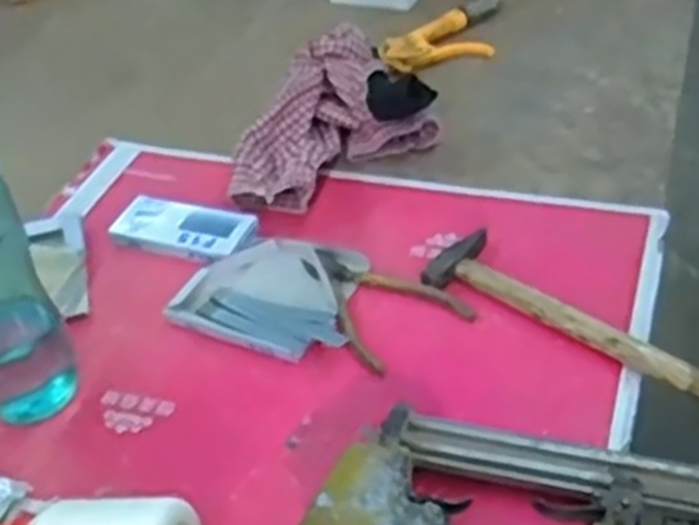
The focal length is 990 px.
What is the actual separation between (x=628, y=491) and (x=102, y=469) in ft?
1.165

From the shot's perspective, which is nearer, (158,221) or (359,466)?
(359,466)

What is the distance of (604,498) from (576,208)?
0.340 m

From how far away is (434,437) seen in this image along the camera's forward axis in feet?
2.147

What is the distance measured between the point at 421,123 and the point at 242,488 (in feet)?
1.465

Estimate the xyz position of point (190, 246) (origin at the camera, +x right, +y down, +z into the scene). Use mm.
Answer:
(-138, -14, 871)

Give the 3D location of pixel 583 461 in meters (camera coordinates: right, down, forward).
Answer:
(0.151, 0.128, 0.631)

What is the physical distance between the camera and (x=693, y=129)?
1995mm

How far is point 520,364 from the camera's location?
2.458ft

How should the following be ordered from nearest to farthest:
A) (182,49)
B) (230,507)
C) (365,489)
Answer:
(365,489) → (230,507) → (182,49)

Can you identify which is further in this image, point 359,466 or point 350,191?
point 350,191

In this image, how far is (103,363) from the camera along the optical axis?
2.596 feet

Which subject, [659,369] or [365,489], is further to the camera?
[659,369]

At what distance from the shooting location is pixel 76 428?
2.425 feet

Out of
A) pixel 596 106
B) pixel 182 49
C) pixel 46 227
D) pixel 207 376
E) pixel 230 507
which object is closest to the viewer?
pixel 230 507

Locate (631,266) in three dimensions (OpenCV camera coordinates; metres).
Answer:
(0.235, 0.003, 0.816)

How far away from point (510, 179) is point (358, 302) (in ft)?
0.700

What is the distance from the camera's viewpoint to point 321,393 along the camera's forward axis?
733 mm

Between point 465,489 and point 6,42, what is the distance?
0.849 m

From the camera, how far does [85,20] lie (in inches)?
48.14

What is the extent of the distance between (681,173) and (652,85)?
38.52 inches

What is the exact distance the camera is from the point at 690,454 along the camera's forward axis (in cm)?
145.6

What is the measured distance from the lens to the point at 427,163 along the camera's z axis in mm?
955
